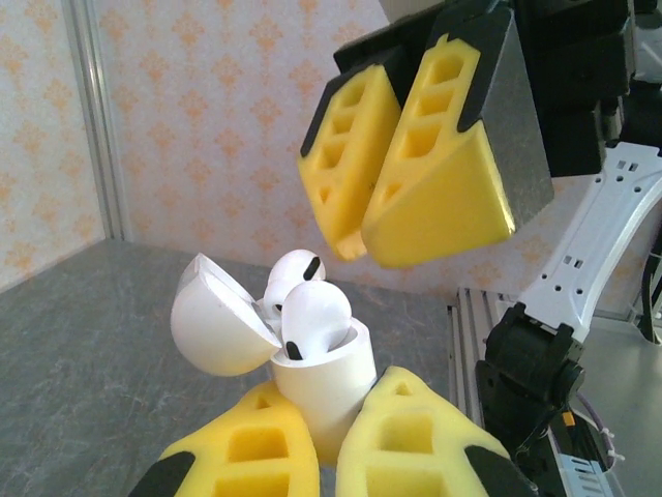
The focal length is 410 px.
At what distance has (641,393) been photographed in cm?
53.8

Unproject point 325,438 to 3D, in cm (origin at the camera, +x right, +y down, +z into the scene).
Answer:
(0.0, 3.7, 7.9)

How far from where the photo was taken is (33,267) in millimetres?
716

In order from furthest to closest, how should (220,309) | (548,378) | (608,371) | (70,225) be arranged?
(70,225) > (608,371) > (548,378) > (220,309)

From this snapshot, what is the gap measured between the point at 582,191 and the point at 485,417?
409 millimetres

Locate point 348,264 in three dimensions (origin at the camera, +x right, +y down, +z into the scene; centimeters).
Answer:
(4.3, 2.9, 79.8)

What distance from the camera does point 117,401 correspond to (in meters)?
0.47

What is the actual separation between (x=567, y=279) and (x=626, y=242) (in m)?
0.06

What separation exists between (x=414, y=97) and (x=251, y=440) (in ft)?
0.31

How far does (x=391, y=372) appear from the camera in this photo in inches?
3.37

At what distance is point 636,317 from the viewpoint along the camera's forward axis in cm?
67.1

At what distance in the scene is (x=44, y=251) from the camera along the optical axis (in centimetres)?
73.5

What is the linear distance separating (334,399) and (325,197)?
2.45 inches

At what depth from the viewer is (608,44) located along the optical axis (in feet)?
0.38

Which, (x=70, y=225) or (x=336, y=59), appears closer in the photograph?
(x=336, y=59)

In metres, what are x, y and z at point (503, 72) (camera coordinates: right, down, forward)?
(0.043, -0.043, 0.098)

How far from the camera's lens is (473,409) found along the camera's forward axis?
1.618 ft

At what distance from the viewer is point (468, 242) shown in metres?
0.10

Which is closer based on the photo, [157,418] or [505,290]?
[157,418]

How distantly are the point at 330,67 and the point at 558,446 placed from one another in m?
0.62

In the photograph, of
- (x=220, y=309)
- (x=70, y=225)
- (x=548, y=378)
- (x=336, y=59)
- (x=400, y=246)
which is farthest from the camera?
(x=70, y=225)

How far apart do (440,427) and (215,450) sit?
0.04 metres

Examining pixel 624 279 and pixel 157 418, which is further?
pixel 624 279
